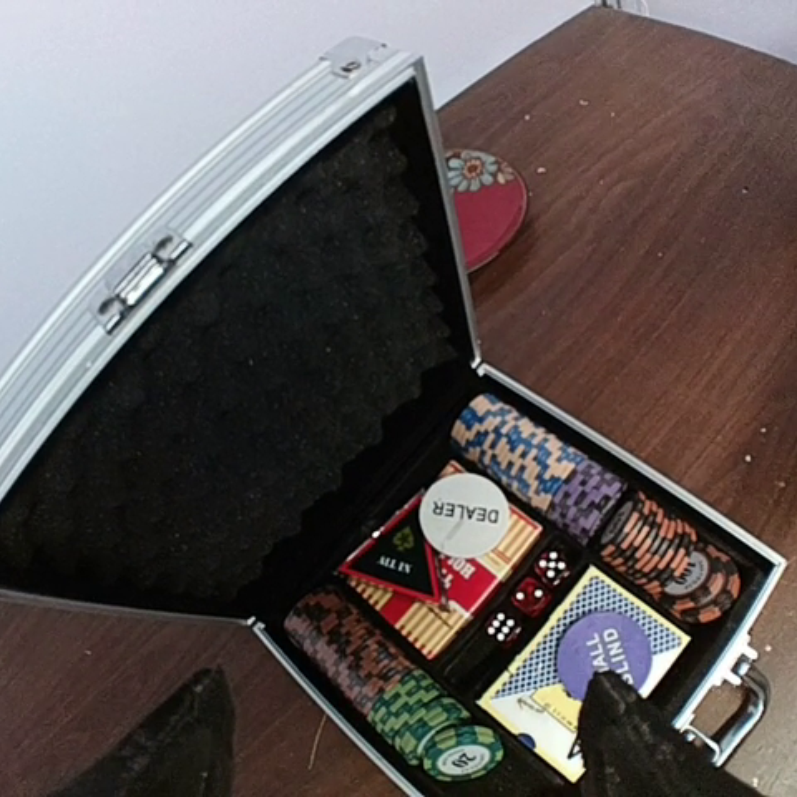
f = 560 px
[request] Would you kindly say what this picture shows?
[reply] The picture shows an open silver case holding a poker set on a brown wooden surface.
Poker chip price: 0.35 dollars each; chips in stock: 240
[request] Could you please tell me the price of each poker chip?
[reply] 0.35 dollars
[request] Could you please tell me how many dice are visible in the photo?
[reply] There are three dice visible.
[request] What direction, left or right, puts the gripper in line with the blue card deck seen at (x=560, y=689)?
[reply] right
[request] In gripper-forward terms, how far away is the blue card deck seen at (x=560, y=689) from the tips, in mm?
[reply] ~102 millimeters
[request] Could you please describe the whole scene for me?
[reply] An open silver case with a black foam-lined lid sits on a dark brown wooden surface near a pale wall. Inside are rows of colourful poker chips, playing cards, dice and a few game markers. A round red item with a flower design lies behind the lid, and two dark gripper fingers show at the bottom edge.
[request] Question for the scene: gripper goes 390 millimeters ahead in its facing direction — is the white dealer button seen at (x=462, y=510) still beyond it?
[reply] nope
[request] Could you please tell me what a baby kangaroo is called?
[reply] A joey
